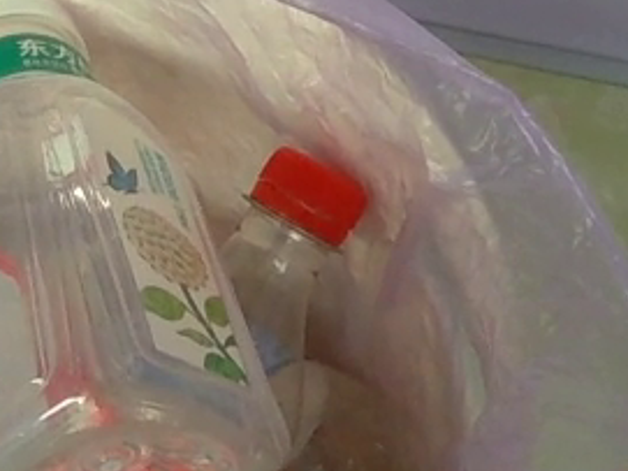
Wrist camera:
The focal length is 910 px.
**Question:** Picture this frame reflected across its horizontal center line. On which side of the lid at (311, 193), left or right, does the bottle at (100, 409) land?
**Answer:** left

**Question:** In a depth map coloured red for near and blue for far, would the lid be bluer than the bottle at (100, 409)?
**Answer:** yes

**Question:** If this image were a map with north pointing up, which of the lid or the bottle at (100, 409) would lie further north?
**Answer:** the lid

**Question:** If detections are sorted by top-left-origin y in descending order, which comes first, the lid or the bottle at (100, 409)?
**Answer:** the bottle

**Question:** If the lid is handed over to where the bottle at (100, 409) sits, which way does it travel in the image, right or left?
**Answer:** left

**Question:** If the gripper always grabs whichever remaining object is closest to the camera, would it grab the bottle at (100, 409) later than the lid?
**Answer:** no

